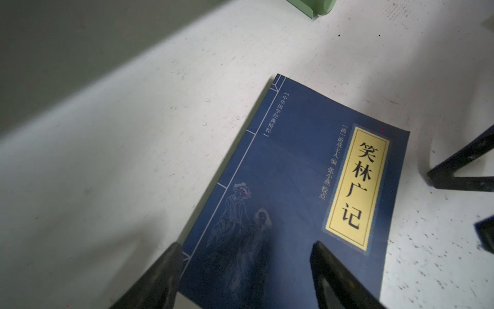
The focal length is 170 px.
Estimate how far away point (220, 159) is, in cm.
14.9
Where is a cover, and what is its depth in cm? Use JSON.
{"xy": [294, 187], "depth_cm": 13.6}
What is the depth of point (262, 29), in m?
0.205
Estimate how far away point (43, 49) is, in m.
0.170
